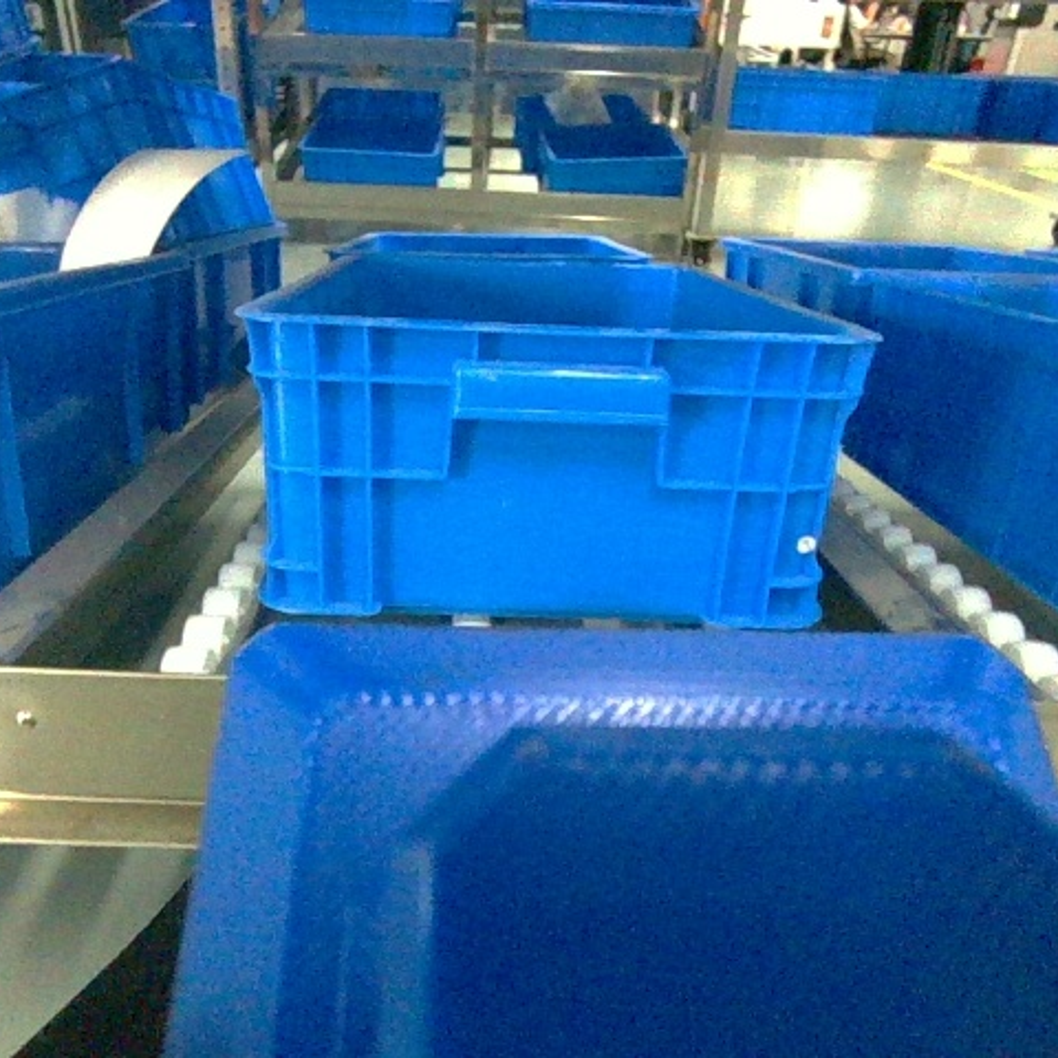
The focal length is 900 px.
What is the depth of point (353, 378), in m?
0.431
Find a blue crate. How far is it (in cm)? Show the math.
Position in the image: (472, 408)
Edge pixels: (266, 430), (837, 447)
Size in the image = √((837 − 266)² + (447 − 430)²) = 571 px
Actual size ≈ 29.0 cm
Distance from the camera = focal length × actual size / size in the image = 900 × 29.0 / 571 = 45.7 cm
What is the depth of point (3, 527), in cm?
50.5
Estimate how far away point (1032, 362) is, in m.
0.545
